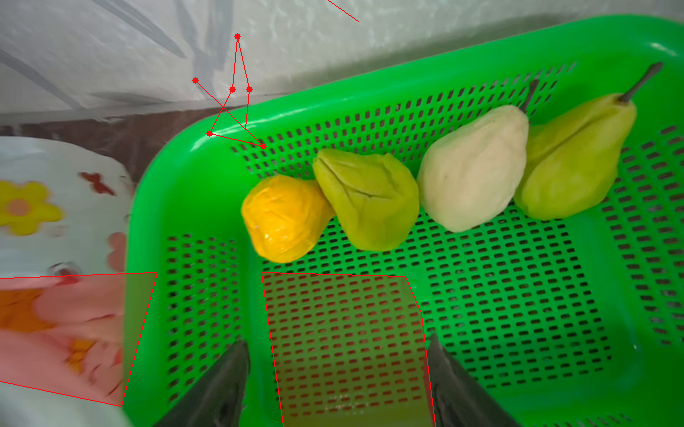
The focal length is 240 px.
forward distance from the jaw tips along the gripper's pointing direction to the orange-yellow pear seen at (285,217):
9cm
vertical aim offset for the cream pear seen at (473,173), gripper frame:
4cm up
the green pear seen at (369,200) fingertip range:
10cm
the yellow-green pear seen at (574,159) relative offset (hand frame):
16cm to the right, 5cm up, 10cm forward
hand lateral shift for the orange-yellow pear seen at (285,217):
4cm to the left
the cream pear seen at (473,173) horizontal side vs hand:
right
